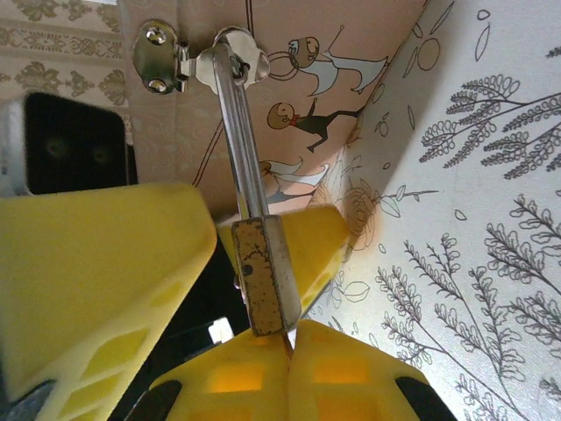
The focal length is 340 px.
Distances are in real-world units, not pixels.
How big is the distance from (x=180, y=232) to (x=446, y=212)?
7.3cm

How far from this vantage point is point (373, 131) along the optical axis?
12.9 centimetres

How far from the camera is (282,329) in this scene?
8.1 cm

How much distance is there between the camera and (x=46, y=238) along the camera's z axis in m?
0.06

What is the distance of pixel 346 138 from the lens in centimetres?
14.8

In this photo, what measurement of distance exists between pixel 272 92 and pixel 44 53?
0.71m

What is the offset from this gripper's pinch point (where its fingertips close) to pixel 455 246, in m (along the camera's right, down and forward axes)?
(0.046, -0.025, 0.001)

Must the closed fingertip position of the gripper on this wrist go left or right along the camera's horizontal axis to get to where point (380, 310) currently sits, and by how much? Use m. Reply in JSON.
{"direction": "right", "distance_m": 0.035}

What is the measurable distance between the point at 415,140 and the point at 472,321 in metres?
0.06

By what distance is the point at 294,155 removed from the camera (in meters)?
0.15

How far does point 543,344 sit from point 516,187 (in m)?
0.03

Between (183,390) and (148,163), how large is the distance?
3.80 inches

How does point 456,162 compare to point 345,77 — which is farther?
point 345,77

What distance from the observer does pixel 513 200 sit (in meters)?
0.08

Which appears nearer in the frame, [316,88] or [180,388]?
[180,388]

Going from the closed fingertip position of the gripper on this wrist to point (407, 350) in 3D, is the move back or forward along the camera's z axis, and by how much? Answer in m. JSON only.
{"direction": "forward", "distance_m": 0.020}

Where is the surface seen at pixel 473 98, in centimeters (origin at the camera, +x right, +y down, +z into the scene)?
(4.9, -2.9, 8.7)

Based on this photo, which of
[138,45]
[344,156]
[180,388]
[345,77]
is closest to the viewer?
[180,388]

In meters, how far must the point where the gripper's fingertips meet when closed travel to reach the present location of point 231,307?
0.07

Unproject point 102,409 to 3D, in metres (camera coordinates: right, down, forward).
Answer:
(-0.037, 0.041, 0.070)

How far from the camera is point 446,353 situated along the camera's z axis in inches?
3.83

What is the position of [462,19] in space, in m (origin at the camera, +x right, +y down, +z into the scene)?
(0.047, -0.050, 0.090)

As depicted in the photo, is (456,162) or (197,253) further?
(456,162)

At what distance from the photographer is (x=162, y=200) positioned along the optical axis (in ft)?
0.21

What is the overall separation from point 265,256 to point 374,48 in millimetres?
79

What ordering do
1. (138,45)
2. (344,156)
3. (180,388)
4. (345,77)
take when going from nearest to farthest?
(180,388)
(138,45)
(345,77)
(344,156)

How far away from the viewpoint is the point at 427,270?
0.10 meters
